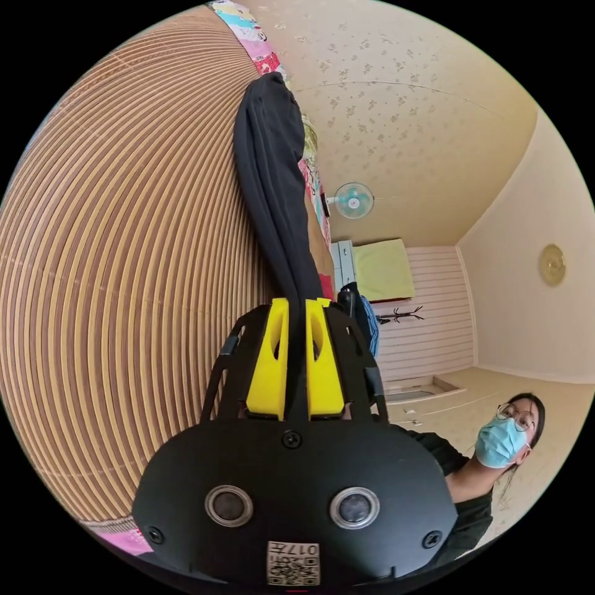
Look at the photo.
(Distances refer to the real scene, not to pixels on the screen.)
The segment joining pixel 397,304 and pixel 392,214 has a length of 5.2 ft.
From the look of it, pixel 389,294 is 8.6 ft from the camera.
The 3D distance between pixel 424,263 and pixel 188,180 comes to 12.6 ft.
